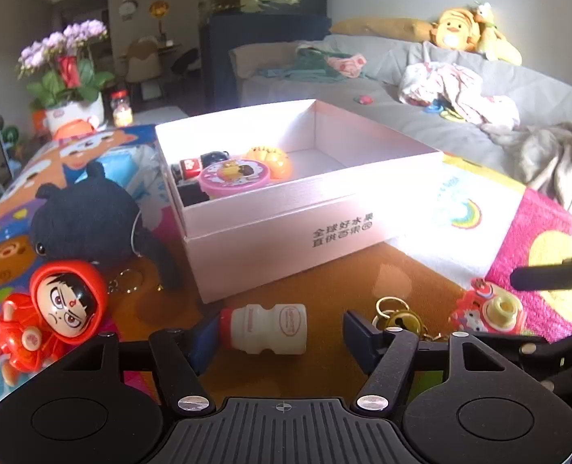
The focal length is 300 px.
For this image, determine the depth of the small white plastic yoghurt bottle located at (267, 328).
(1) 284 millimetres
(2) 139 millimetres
2
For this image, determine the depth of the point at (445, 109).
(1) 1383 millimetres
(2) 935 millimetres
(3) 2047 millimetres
2
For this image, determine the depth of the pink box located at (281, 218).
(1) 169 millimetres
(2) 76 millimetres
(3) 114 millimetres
1
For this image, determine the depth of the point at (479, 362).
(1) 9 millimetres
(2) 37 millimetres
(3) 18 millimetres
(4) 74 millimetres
4
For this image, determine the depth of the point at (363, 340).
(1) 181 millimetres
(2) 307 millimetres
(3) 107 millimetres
3
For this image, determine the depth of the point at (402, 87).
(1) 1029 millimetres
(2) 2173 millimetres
1
